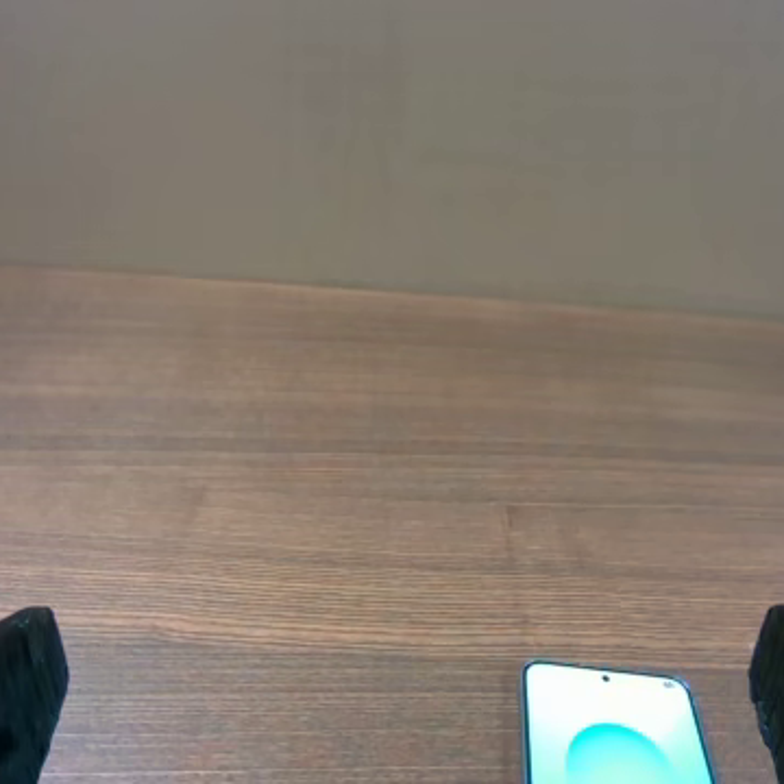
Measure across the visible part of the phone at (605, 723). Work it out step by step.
Physical size ≈ 7.0 cm
Opposite edges: (523, 723), (700, 723)
Size in the image = 700 − 523 = 177 px
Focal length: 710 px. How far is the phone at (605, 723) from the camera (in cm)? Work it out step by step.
Distance = focal length × physical size / size in the image = 710 × 7.0 / 177 = 28.1 cm
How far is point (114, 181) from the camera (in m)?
0.570
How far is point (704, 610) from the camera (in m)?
0.336
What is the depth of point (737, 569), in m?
0.362
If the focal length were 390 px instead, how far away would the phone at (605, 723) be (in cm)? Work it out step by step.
Distance = focal length × physical size / size in the image = 390 × 7.0 / 177 = 15.4 cm
